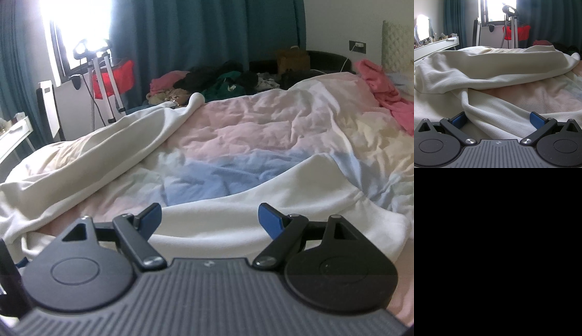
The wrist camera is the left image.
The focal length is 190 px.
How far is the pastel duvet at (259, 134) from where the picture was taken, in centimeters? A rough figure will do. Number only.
44
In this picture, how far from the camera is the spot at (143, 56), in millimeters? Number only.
1272
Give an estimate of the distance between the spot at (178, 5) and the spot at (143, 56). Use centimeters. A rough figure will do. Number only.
52
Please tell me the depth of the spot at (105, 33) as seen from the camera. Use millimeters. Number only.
1082
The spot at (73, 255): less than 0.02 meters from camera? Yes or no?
No
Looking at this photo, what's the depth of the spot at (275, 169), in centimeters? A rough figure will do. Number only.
35
